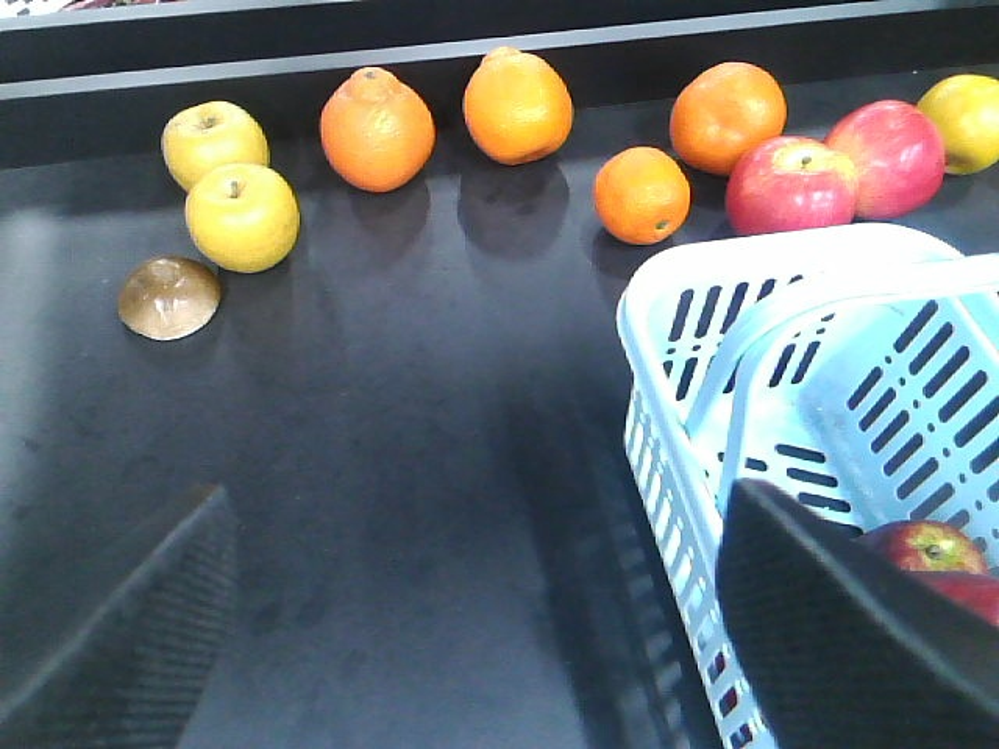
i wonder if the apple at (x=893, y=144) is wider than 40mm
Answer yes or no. Yes
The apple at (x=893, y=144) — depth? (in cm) 59cm
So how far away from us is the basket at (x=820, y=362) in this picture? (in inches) 20in
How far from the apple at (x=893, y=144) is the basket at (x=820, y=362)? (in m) 0.20m
